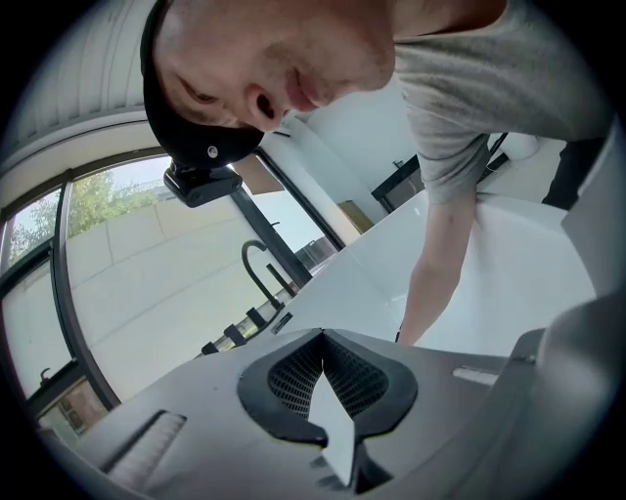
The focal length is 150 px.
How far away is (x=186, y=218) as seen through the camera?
3.426 feet

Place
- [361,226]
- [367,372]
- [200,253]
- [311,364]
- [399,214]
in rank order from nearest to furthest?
1. [367,372]
2. [311,364]
3. [399,214]
4. [200,253]
5. [361,226]

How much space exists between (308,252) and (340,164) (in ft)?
5.327

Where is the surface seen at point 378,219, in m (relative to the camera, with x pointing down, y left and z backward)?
(-0.502, -1.011, -2.229)

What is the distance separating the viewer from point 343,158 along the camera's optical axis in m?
2.229

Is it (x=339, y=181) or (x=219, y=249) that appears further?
(x=339, y=181)

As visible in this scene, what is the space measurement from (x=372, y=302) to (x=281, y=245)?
1.089 m

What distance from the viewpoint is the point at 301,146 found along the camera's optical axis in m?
2.421

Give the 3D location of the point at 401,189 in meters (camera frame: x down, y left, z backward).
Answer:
(-0.724, -1.031, -1.539)

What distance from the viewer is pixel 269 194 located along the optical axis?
181.4 centimetres

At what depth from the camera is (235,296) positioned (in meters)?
1.017

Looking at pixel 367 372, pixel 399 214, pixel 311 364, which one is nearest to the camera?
pixel 367 372

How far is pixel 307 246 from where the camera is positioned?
1759mm

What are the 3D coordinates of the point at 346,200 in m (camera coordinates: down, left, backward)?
(-0.828, -0.528, -2.343)

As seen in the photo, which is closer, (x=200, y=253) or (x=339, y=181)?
(x=200, y=253)

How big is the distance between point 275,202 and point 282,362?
76.08 inches

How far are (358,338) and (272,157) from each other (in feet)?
9.210

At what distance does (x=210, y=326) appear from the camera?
81.9 cm

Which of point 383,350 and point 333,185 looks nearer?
point 383,350

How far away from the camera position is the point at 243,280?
111.1 centimetres

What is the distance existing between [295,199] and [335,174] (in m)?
0.853

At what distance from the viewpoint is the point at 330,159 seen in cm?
228.0

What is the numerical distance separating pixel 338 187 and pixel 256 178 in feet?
4.303
